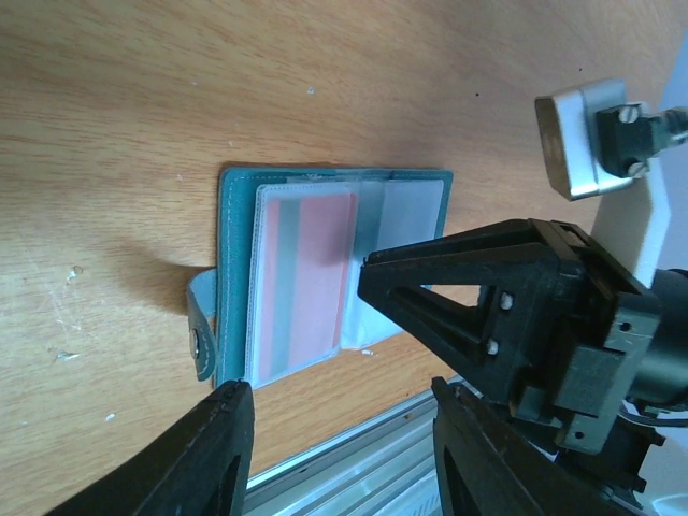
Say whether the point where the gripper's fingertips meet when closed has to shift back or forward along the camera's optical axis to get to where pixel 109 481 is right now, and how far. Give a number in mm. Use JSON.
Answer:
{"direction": "back", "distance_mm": 39}

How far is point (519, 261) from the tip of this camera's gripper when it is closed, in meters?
0.097

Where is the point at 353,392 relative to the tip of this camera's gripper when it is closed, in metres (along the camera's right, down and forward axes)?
(0.008, 0.056, 0.179)

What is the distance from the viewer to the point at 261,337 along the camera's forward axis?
187mm

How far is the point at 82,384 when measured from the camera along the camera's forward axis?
0.149 meters

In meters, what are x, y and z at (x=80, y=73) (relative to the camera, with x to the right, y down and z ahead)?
(-0.076, -0.053, 0.121)

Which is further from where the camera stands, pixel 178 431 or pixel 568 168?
pixel 568 168

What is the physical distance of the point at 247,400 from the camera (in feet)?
0.315

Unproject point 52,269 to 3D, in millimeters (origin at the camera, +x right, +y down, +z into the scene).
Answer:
(-91, 5, 131)

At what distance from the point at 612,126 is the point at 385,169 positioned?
10.9cm

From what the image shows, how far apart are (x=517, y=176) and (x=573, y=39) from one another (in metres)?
0.121

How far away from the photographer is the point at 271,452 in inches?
9.25

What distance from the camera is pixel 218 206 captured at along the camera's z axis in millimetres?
164

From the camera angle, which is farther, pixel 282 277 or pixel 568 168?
pixel 282 277

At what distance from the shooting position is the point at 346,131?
20.0 centimetres

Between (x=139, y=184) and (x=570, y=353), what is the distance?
157 millimetres

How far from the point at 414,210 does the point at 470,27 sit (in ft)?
0.365

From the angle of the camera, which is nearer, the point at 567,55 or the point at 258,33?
the point at 258,33

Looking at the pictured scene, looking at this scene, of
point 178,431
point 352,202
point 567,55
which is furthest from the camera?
point 567,55

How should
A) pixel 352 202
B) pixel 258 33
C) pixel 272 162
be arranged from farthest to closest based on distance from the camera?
1. pixel 352 202
2. pixel 272 162
3. pixel 258 33

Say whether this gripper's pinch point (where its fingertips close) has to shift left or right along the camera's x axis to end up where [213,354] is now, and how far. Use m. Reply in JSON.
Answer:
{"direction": "left", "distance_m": 0.039}

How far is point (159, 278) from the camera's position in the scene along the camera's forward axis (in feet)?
0.516

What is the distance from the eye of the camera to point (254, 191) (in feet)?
0.551

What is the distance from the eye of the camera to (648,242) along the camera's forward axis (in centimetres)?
14.7

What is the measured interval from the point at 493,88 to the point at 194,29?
21.0 cm

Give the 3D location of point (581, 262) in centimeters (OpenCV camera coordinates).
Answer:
(8.9, 0.3, 15.5)

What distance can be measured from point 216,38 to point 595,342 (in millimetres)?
165
